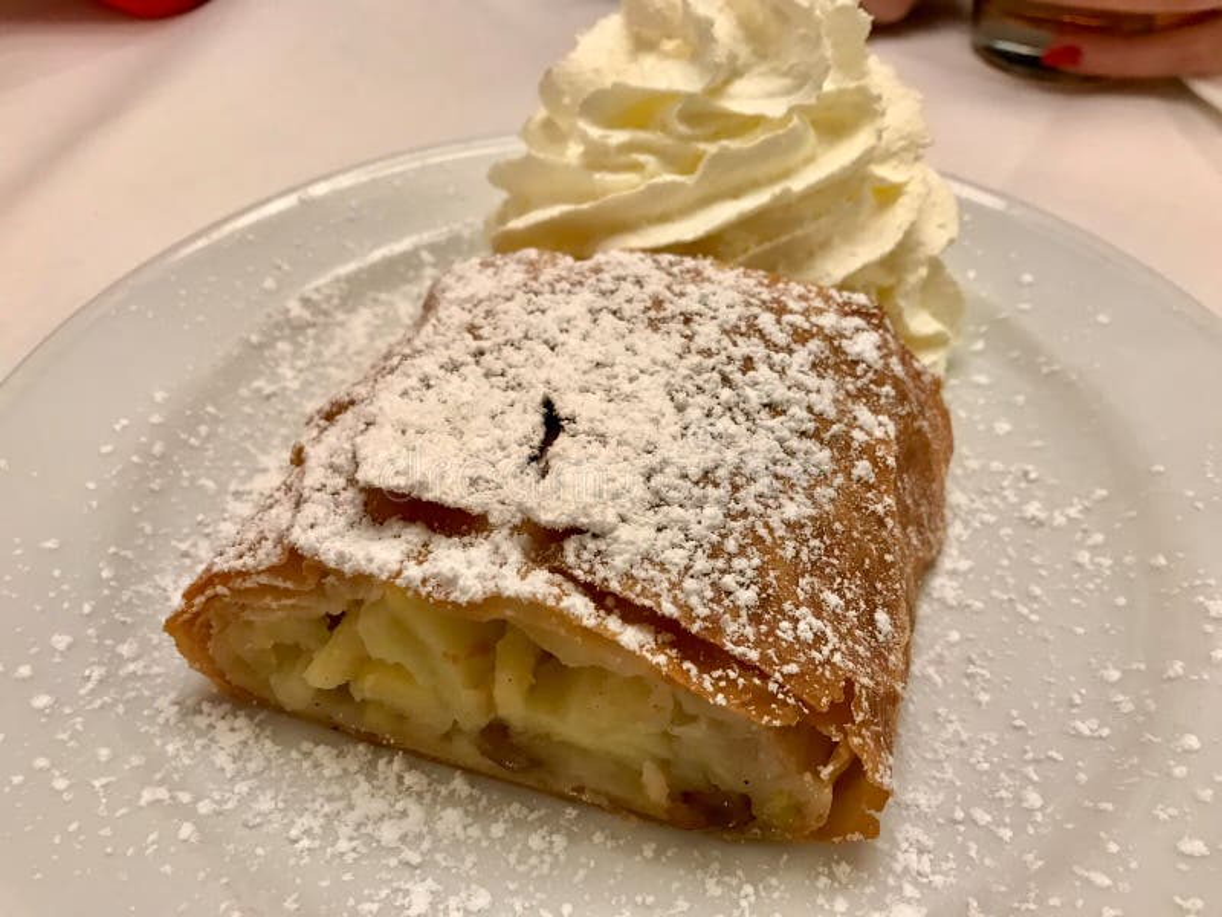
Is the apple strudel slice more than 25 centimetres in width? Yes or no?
no
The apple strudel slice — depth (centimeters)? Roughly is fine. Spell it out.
twenty-five centimetres
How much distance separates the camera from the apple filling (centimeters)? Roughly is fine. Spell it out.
twenty-six centimetres
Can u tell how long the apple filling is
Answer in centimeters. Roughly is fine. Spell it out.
nine centimetres
